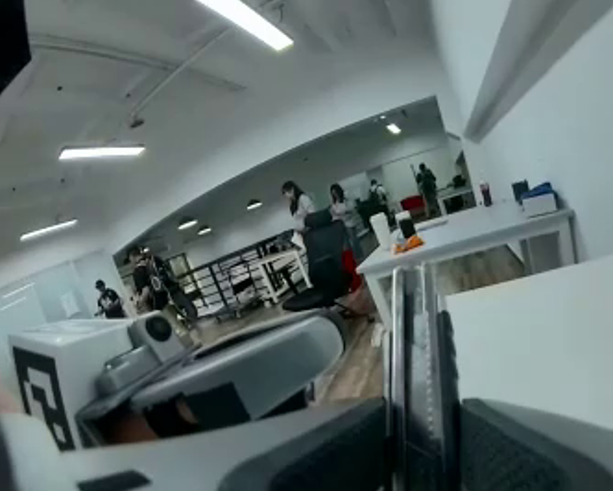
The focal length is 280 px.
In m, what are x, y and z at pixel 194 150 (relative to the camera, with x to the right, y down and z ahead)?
(-2.013, -1.630, 5.046)

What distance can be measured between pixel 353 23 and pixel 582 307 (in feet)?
13.545

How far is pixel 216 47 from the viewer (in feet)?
10.992

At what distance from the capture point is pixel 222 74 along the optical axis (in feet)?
13.244

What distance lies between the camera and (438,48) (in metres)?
2.709

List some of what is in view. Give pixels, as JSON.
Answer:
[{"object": "utility knife", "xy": [418, 346]}]

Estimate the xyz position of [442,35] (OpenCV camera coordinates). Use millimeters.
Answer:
(1097, -2036, 2091)

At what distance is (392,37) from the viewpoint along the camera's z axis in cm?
325.9

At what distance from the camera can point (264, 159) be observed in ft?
14.651

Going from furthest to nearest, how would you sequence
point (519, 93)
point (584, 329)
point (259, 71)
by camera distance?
1. point (259, 71)
2. point (519, 93)
3. point (584, 329)

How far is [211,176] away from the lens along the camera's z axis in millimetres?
4988

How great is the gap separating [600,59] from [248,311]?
16.358ft

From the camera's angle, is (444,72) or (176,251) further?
(176,251)

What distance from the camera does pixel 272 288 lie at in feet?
14.706

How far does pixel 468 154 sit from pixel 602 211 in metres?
2.848

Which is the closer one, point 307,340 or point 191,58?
point 307,340

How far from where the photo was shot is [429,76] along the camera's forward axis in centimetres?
314.5

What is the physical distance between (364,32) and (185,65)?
2345mm
